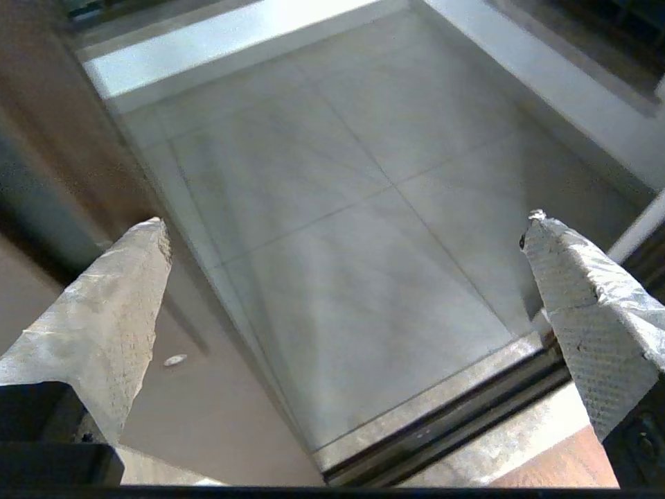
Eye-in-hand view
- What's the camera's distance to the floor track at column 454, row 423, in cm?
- Somewhere near 114 cm.
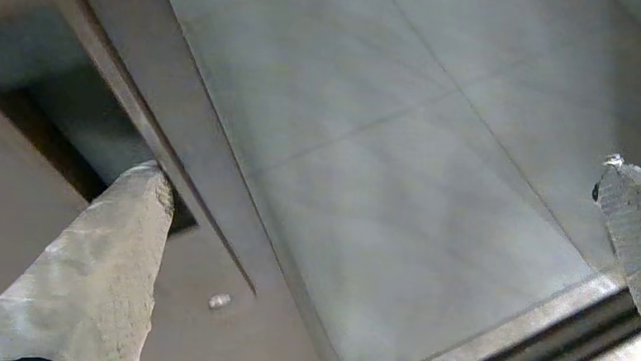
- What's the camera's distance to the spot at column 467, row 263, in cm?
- Somewhere near 128 cm.
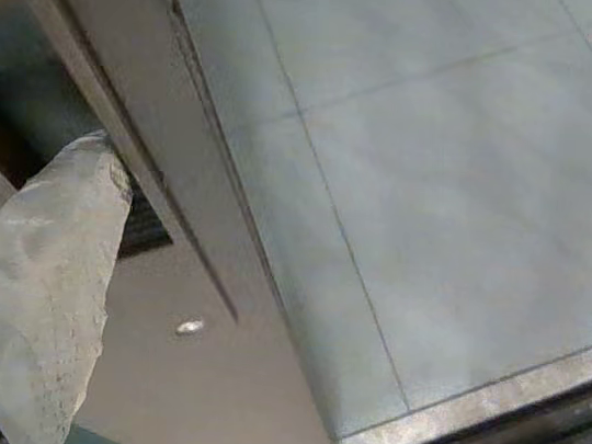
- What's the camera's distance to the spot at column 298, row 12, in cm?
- Somewhere near 152 cm.
